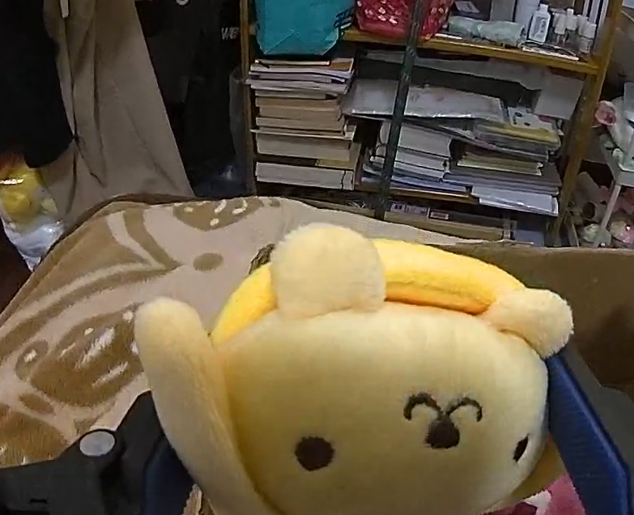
Operator: depth of the spot at pixel (215, 256)
Round it. Reply in plain English.
Robot: The depth is 39 cm.
Operator: The spot at pixel (19, 86) and the spot at pixel (169, 267): which of them is farther from the lens? Reply in plain English.
Robot: I think the spot at pixel (19, 86).
Operator: Compute the depth of the spot at pixel (219, 449) in camera coordinates. Round it. Reply in plain English.
Robot: It's roughly 8 cm from the lens.
Operator: Between the spot at pixel (19, 86) and the spot at pixel (219, 449), how far is it? Round it. Reply in plain English.
Robot: 87 cm
